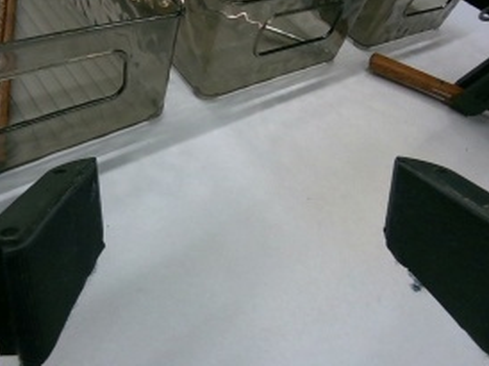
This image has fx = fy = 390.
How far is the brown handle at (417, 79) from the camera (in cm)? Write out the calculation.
Actual size: about 7.7 cm
Endpoints: (370, 61), (455, 95)
Size in the image = sqrt((455 - 370)^2 + (95 - 61)^2) = 92 px
Distance from the camera = focal length * actual size / size in the image = 390 * 7.7 / 92 = 32.6 cm
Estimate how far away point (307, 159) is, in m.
0.260
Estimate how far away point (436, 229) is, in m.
0.082
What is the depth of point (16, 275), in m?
0.063
